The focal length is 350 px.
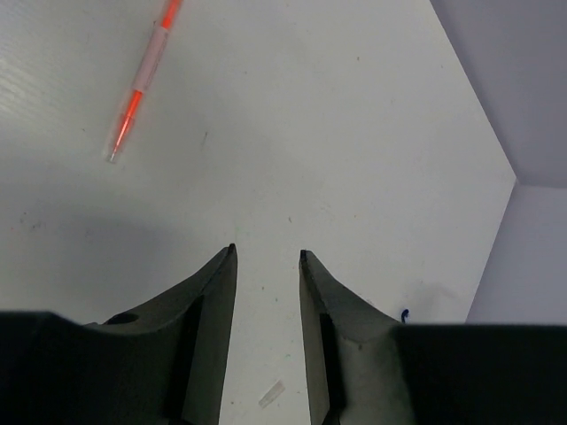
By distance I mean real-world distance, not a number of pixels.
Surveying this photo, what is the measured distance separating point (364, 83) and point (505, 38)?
0.240 m

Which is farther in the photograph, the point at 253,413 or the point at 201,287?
the point at 253,413

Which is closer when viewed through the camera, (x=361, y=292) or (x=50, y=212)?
(x=50, y=212)

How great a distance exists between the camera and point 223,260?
125 mm

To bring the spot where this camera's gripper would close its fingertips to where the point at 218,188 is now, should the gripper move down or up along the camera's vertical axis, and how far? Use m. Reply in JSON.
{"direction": "up", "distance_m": 0.041}

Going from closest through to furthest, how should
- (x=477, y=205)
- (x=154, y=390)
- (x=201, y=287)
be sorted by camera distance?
(x=154, y=390) < (x=201, y=287) < (x=477, y=205)

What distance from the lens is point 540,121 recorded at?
1.956 feet

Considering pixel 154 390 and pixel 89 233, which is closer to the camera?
pixel 154 390

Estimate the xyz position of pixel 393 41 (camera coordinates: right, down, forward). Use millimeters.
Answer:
(135, -210, 415)

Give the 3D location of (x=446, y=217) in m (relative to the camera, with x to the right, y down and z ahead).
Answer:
(0.286, 0.004, 0.599)

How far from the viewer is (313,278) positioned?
109 mm

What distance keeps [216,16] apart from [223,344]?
25.4cm

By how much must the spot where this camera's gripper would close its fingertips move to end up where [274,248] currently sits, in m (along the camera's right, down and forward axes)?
(-0.002, 0.017, 0.209)

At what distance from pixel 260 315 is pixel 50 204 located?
0.726 feet

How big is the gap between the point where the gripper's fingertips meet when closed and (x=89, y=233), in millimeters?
161

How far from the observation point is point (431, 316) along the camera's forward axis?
2.096 ft

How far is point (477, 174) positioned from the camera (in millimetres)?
646

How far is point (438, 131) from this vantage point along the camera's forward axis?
52.2cm

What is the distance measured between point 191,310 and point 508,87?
64.7 centimetres

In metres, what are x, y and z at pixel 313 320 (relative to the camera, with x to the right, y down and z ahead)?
(0.008, 0.027, 0.090)

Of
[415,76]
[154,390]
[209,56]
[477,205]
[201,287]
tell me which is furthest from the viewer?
[477,205]

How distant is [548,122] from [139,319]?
2.411 ft

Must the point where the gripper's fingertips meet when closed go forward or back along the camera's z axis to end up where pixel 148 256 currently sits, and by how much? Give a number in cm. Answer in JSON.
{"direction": "forward", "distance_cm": 12.5}

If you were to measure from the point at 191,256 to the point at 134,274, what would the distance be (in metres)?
0.049

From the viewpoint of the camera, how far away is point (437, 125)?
0.517m

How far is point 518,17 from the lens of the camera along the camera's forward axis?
432mm

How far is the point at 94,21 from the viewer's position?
221mm
